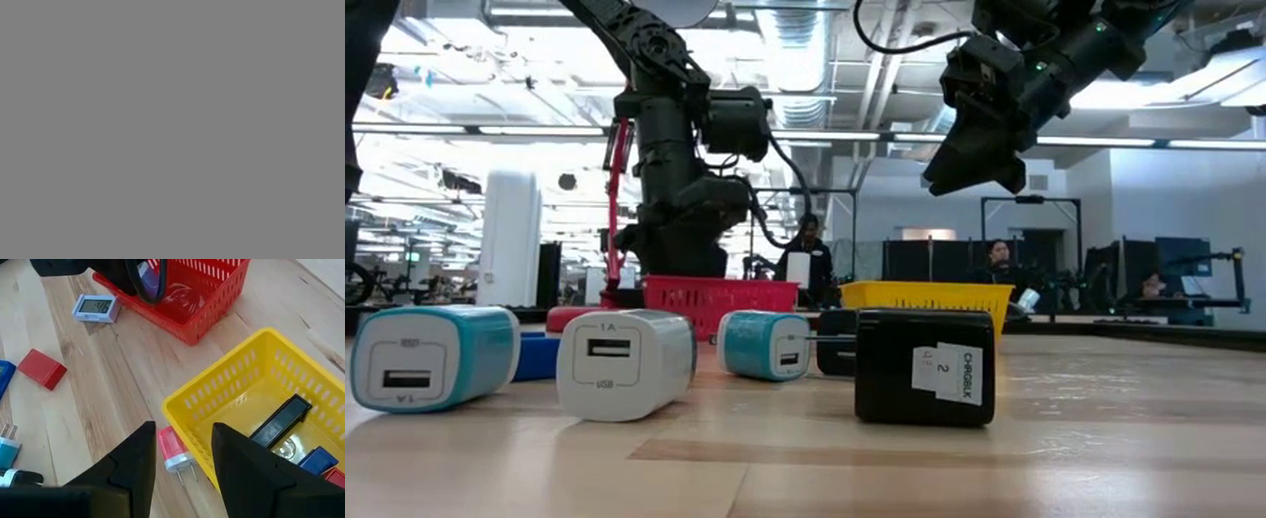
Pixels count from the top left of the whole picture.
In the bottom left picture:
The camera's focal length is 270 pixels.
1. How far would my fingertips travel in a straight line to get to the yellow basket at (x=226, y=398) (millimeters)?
The fingertips are 156 millimeters from the yellow basket at (x=226, y=398).
